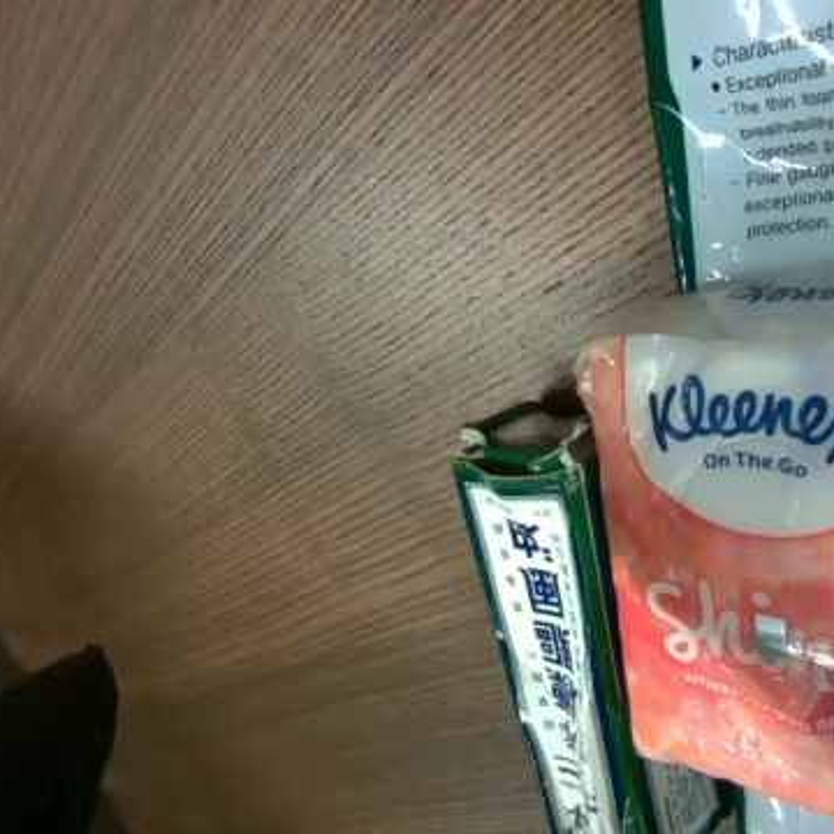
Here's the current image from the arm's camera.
<question>Which sits closer to the frame's left border: the green package at column 527, row 459 or the printed label at column 774, row 427?</question>
<answer>The green package.</answer>
<question>Would pushing the green package at column 527, row 459 away from the printed label at column 774, row 427 send it rightward in this image?</question>
<answer>No.</answer>
